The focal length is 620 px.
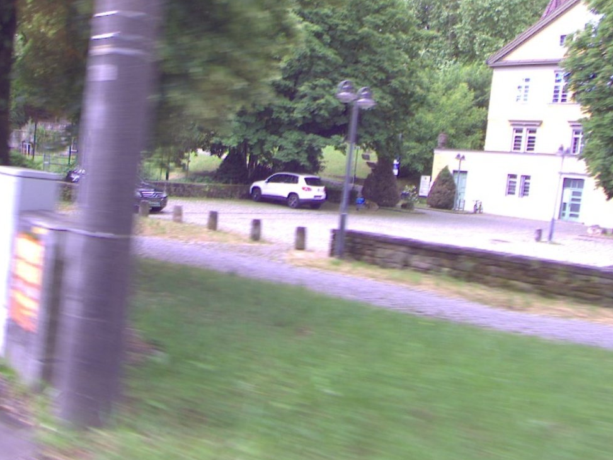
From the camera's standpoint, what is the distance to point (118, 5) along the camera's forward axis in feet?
10.5

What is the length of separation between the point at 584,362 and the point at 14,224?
16.9 feet

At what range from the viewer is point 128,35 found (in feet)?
10.4

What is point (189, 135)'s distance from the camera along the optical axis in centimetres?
770

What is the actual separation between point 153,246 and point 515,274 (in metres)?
7.27

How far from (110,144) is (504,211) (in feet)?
150

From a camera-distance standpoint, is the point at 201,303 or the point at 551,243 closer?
the point at 201,303

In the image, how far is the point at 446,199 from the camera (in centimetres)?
4250

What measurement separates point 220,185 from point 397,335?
87.7 ft

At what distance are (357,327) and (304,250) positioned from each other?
8332 millimetres

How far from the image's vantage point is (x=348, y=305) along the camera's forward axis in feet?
28.0

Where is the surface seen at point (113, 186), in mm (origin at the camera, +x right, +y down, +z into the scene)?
(-1026, -223, 3237)

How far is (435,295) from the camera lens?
11016mm

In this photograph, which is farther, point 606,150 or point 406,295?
point 606,150

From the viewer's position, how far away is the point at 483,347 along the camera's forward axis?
20.4 feet

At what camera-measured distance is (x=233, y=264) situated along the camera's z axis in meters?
11.8

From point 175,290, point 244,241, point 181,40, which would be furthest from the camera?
point 244,241

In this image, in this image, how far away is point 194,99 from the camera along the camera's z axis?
474cm

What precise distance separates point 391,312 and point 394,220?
71.5 feet

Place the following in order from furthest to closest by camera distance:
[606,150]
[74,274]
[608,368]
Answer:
[606,150] → [608,368] → [74,274]

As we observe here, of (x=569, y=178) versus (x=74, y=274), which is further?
(x=569, y=178)

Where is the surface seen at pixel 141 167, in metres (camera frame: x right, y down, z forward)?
(-0.90, -0.33, 3.32)

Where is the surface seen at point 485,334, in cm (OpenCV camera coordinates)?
(204, 116, 735)
